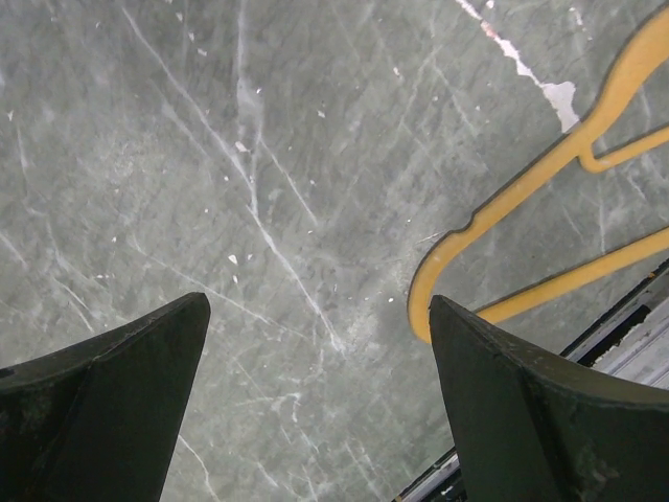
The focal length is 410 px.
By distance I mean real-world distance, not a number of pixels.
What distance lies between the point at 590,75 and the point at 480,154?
73 millimetres

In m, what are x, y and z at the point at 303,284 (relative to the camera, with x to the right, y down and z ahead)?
(-0.019, 0.020, 0.259)

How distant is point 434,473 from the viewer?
0.310 meters

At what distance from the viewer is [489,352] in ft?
0.324

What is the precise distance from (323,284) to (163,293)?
101 millimetres

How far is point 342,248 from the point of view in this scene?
25.3 cm

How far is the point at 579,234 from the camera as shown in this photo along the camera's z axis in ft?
0.838

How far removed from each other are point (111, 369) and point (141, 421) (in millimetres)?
23

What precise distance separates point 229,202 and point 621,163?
0.772 ft

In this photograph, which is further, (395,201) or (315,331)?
(315,331)

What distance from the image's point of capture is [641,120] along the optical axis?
0.236 metres

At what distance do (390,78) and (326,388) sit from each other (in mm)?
201

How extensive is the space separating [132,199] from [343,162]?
126mm

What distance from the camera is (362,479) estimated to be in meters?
0.308

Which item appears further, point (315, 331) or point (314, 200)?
point (315, 331)

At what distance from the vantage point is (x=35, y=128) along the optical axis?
0.226 meters

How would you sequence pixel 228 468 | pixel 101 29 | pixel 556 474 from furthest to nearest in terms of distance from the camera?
pixel 228 468 > pixel 101 29 > pixel 556 474

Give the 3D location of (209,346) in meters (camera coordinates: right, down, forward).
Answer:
(-0.082, 0.061, 0.270)

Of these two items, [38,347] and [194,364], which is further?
[38,347]

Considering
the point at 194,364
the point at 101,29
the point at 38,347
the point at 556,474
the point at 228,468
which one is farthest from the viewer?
the point at 228,468

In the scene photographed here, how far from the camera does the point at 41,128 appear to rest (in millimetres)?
226

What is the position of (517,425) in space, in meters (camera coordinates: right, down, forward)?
(0.038, 0.035, 0.084)

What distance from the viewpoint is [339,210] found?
246 millimetres
